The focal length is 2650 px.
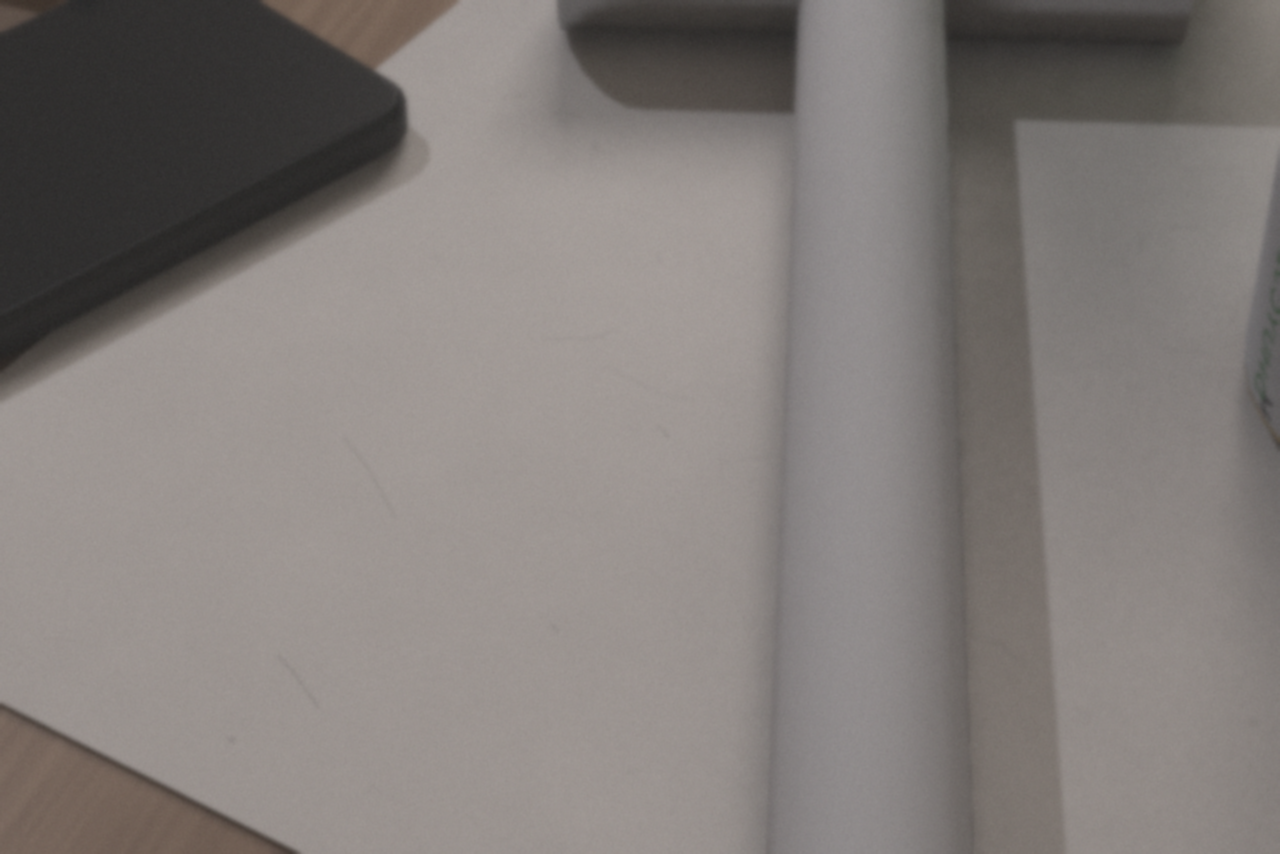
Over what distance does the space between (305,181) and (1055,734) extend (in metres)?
0.163

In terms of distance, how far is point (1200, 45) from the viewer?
18.60 inches

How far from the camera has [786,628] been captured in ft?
1.105

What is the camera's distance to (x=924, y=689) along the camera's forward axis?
0.322m

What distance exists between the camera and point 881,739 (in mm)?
314

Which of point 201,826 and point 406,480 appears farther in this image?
point 406,480

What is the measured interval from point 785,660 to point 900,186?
0.096 m

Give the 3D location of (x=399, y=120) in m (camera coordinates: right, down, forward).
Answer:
(-0.041, -0.052, 0.447)

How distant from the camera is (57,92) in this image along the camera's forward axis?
0.451m

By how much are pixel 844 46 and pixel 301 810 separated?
0.161m

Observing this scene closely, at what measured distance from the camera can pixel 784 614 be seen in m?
0.339

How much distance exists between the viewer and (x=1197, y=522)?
37.9 centimetres

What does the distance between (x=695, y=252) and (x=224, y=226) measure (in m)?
0.076

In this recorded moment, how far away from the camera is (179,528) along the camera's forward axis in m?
0.380

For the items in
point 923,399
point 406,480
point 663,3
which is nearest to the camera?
point 923,399

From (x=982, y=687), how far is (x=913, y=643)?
31mm

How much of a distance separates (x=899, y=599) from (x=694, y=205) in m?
0.123

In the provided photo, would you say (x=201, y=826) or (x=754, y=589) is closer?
(x=201, y=826)

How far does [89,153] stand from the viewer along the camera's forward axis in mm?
437

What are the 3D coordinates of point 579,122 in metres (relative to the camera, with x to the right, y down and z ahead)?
(-0.010, -0.052, 0.456)

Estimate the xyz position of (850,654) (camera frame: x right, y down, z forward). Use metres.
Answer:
(0.026, 0.028, 0.325)

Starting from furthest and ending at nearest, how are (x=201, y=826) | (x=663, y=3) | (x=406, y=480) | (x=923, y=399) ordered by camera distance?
(x=663, y=3), (x=406, y=480), (x=923, y=399), (x=201, y=826)

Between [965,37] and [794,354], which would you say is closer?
[794,354]
